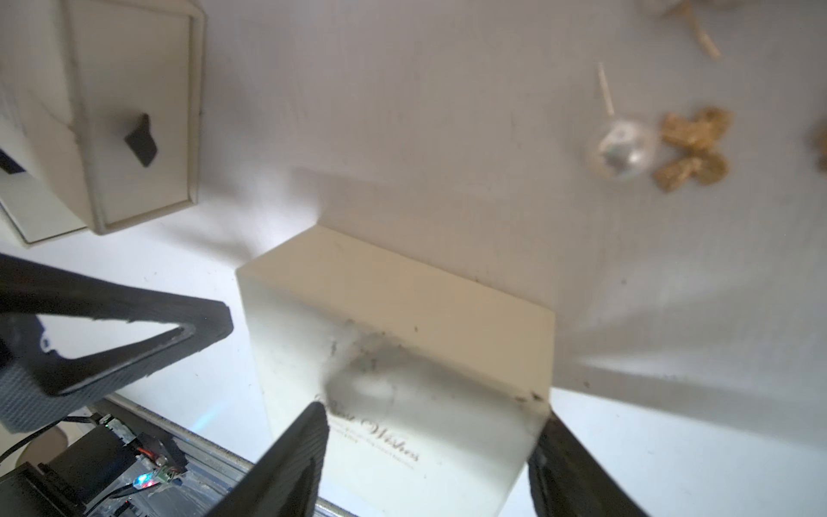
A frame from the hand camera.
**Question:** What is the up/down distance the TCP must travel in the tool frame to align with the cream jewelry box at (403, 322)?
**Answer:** Up by 3.8 cm

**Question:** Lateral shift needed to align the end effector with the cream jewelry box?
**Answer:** Left by 0.4 cm

